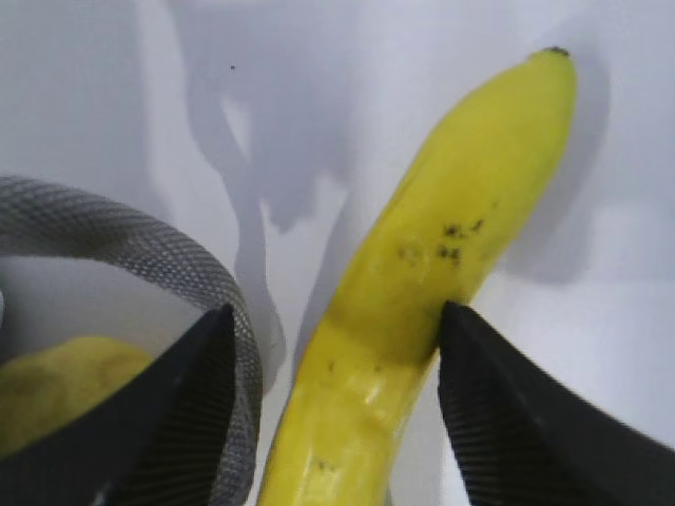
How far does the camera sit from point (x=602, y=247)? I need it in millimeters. 146
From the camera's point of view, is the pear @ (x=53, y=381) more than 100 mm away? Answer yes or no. yes
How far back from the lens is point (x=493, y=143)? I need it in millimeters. 126
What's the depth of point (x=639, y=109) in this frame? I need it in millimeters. 142
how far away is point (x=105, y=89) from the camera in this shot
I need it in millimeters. 206
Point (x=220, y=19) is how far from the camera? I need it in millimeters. 188
